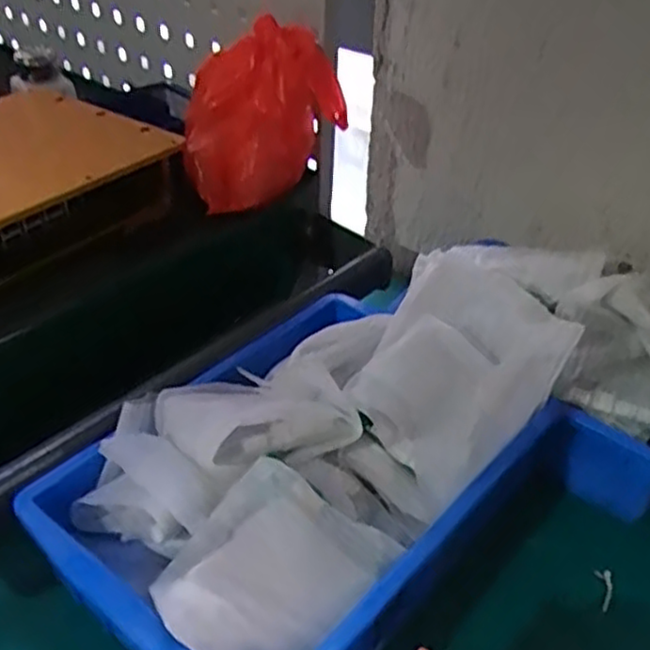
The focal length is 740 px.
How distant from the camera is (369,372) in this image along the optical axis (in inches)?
17.75

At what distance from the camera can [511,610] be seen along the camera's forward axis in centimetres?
46.1

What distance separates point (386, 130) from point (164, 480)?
39.5 cm

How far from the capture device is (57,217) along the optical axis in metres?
0.509

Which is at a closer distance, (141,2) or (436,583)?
(436,583)

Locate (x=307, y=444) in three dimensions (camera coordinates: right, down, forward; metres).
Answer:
(-0.010, 0.068, 0.422)

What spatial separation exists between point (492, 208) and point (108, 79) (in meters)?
0.452

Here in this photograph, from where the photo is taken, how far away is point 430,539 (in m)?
0.396

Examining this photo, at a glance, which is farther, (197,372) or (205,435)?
(197,372)

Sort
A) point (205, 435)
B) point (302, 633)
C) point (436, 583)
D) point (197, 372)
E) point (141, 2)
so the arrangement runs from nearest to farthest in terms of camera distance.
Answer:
point (302, 633) → point (205, 435) → point (436, 583) → point (197, 372) → point (141, 2)

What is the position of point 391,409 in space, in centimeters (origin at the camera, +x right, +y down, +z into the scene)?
(3.9, 5.0, 43.5)

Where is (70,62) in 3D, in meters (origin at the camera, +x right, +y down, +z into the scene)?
(-0.280, -0.288, 0.818)

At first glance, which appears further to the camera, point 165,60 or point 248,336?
point 165,60

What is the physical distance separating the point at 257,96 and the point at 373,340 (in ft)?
0.730

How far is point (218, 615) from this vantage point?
1.148ft

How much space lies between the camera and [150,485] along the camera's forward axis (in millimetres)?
450

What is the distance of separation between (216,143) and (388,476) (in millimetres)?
289

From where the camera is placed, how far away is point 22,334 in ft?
1.523

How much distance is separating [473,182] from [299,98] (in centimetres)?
18.3

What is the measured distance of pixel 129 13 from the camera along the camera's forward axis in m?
0.717

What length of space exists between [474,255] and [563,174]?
0.111 meters

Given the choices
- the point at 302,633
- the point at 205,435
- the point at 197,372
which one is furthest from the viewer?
the point at 197,372

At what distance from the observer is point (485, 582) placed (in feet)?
1.543
